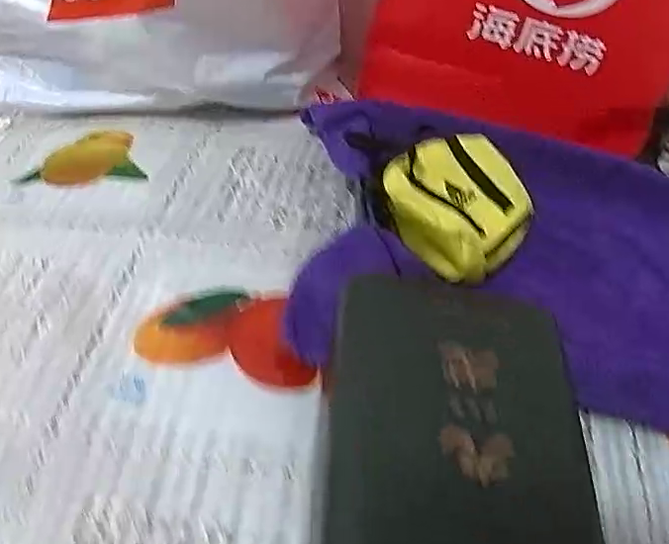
Tell me the distance from the viewpoint to the dark green book at (x=454, y=461). (in m)
Answer:
The dark green book at (x=454, y=461) sits about 0.151 metres away.
Tell me how far it is between the surface at (x=448, y=329) and the dark green book at (x=454, y=461). (in m)
Answer:
Roughly 0.050 metres.
Camera-to-surface at (x=244, y=120) range, in m?
Answer:
The surface at (x=244, y=120) sits about 0.414 metres away.
How far away from the viewer does the surface at (x=184, y=344) sit, in m?
Answer:
About 0.252 metres from the camera.
Is the surface at (x=464, y=522) nearer the camera than the surface at (x=123, y=399) is? True or false?
Answer:
True.
For this image, is the surface at (x=135, y=154) less than 0.3 metres away from the camera? True or false?
Answer:
False.
Which is closer: the surface at (x=602, y=64), the surface at (x=448, y=329)?
Answer:
The surface at (x=448, y=329), by the look of it.
